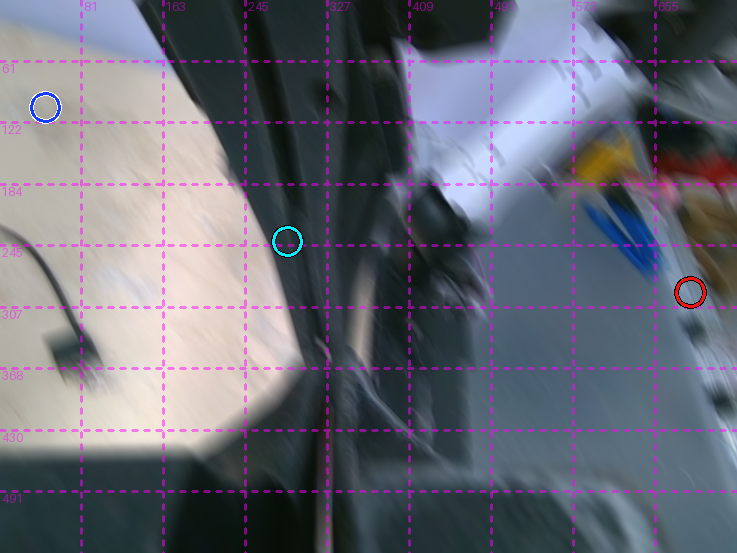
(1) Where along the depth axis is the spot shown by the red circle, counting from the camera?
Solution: 0.817 m
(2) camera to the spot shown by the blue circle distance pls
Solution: 0.588 m
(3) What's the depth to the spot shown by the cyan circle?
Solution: 0.150 m
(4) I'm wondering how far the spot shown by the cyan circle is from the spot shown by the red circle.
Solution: 0.867 m
